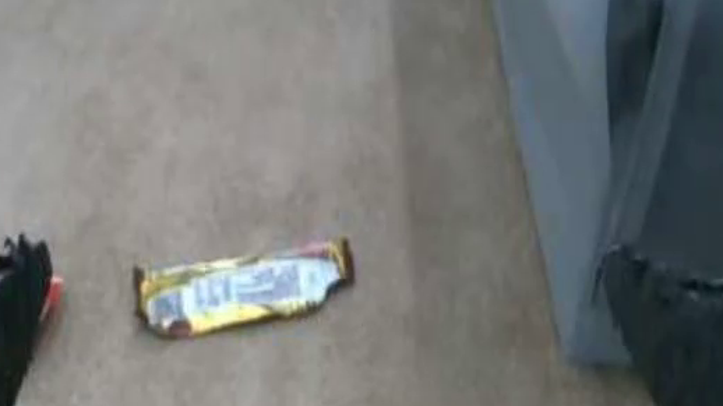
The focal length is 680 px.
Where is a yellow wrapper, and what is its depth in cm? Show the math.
Location: (243, 288)
Edge pixels: (137, 306), (352, 274)
Apparent size = √((352 - 137)² + (306 - 274)²) = 217 px
True size ≈ 20.1 cm
Depth = focal length × true size / apparent size = 680 × 20.1 / 217 = 63.0 cm
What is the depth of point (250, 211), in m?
0.707
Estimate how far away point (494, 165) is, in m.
0.714
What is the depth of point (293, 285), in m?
0.627
